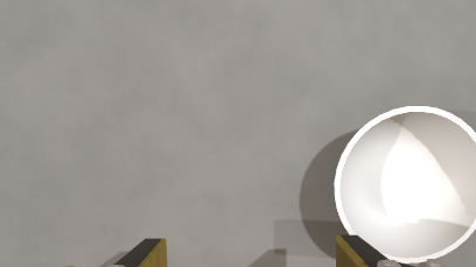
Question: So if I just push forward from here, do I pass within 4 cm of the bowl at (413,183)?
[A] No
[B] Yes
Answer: A

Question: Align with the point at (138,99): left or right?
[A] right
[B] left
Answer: B

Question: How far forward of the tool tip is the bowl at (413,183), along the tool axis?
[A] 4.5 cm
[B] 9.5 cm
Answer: A

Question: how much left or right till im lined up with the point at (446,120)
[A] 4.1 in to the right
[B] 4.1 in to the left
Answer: A

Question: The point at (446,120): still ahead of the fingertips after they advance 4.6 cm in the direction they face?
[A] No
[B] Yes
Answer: A

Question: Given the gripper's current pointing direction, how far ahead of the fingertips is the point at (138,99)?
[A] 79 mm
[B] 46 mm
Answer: B

